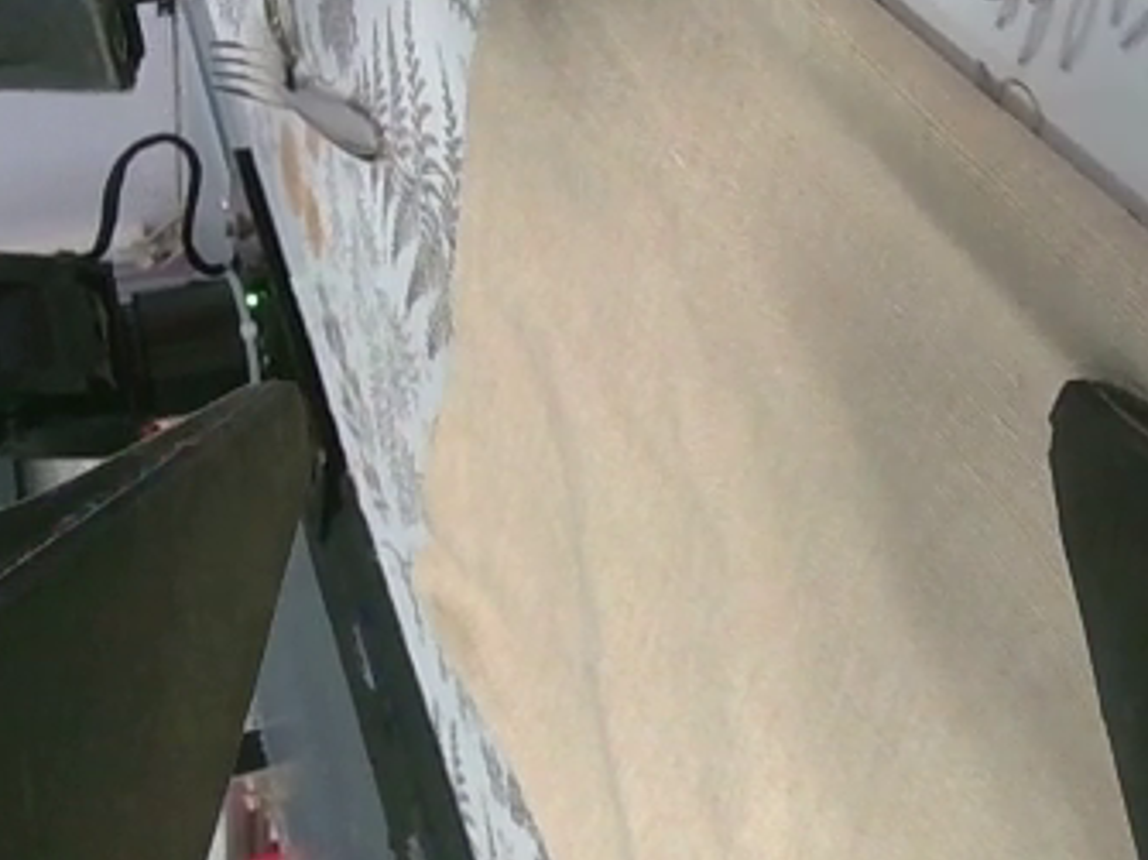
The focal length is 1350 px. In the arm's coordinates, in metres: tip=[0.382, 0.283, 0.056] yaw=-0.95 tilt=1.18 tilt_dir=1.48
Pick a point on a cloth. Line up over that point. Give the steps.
Cloth: at (783, 292)
Going straight down, the gripper lands at: (966, 357)
Gap right in the picture ≈ -0.043 m
Gap up in the picture ≈ -0.002 m
Picture right, in the arm's axes = (cos(yaw), sin(yaw)) = (cos(-0.95), sin(-0.95)) = (0.582, -0.813)
Picture up, in the arm's axes = (-sin(yaw), cos(yaw)) = (0.813, 0.582)
Move = gap right · picture right + gap up · picture up = -0.043 · (0.582, -0.813) + (-0.002) · (0.813, 0.582) = (-0.027, 0.034) m
Target = tip + move = (0.382, 0.283) + (-0.027, 0.034) = (0.355, 0.317) m
Length of the move = √((-0.027)² + 0.034²) = 0.043 m
Lined up to begin with (within 0.02 m)? 0.043 ≥ 0.02, so no
